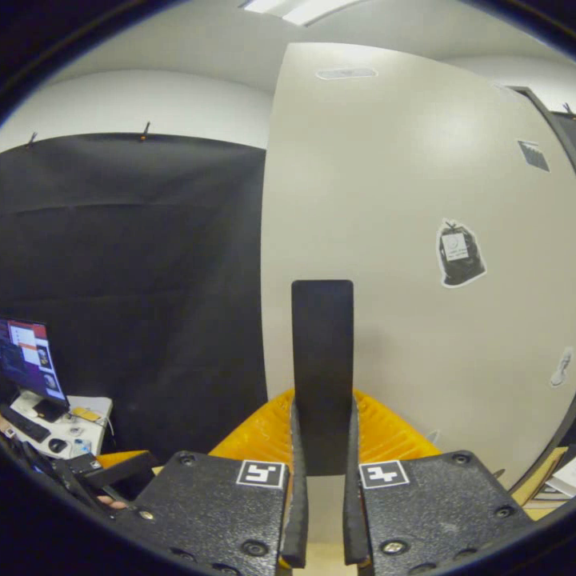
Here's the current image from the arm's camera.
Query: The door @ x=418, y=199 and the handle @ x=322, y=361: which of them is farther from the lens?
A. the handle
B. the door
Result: B
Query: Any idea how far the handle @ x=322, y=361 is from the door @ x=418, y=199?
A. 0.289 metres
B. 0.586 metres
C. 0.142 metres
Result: C
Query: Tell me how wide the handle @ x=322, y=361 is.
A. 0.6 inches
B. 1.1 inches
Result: B
